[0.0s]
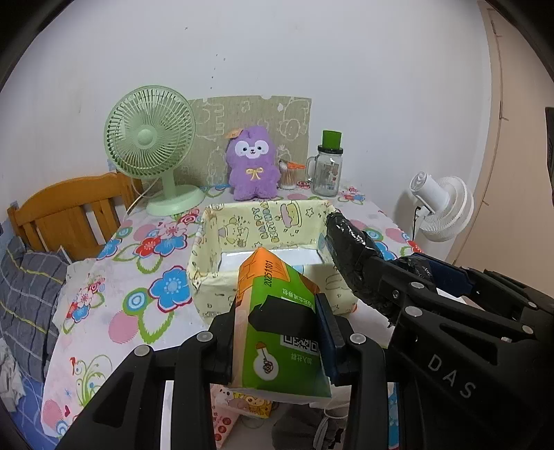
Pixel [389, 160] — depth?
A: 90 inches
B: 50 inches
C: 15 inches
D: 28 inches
D: 28 inches
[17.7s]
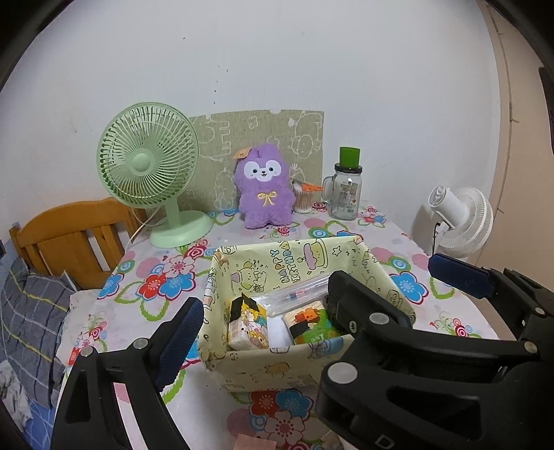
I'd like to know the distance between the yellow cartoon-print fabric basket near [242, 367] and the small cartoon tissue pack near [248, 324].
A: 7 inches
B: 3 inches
B: 3 inches
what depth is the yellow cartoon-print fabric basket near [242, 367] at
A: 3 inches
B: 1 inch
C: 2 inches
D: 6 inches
D: 6 inches
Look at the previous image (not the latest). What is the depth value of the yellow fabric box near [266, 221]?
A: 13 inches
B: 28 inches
A: 13 inches
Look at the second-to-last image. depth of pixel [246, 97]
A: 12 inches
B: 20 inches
B: 20 inches
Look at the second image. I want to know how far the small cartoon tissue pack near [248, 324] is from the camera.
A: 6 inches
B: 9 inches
B: 9 inches
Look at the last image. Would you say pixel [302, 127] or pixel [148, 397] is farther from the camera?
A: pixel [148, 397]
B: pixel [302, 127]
B: pixel [302, 127]
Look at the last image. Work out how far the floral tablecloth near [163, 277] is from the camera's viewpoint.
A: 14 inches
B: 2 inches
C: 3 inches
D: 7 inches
A: 14 inches
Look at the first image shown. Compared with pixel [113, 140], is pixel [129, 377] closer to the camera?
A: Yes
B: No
A: Yes
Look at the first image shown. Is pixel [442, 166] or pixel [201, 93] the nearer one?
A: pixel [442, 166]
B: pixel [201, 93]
B: pixel [201, 93]
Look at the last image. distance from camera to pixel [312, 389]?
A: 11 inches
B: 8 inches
B: 8 inches
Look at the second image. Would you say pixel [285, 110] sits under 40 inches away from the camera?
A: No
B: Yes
B: Yes
